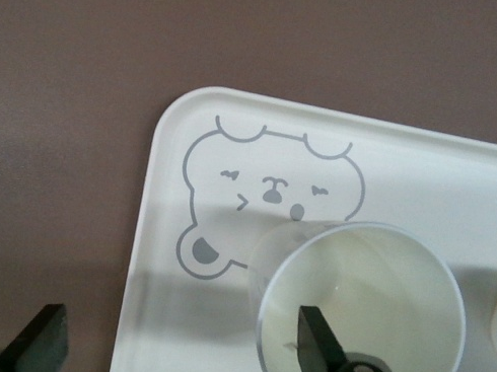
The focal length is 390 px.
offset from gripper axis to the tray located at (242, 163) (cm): 3.0 to the right and 6.6 up
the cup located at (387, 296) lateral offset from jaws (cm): 10.1 to the right
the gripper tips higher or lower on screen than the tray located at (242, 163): lower
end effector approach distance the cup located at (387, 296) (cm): 3.2
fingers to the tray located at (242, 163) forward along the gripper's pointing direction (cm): 5.9
